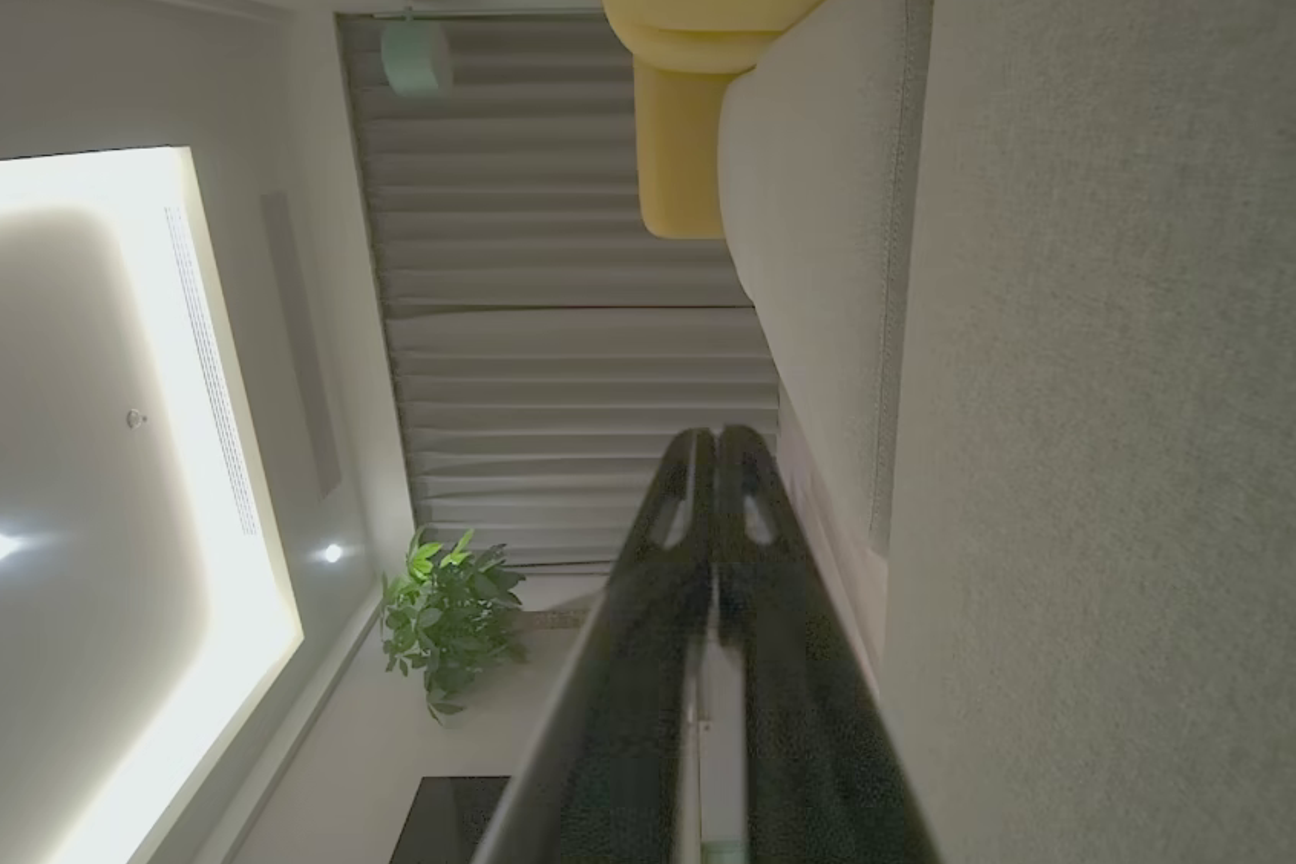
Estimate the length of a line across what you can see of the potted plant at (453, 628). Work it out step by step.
True size: about 75.4 cm
Edges: (452, 548), (455, 711)
Size in the image = sqrt((455 - 452)^2 + (711 - 548)^2) = 163 px
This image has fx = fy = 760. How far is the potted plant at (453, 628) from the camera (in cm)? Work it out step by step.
Depth = focal length * true size / size in the image = 760 * 75.4 / 163 = 351.6 cm
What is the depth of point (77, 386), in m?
2.290
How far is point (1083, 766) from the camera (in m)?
0.225
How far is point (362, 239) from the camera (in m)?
3.798
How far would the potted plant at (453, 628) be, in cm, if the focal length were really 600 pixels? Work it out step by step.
Depth = focal length * true size / size in the image = 600 * 75.4 / 163 = 277.5 cm
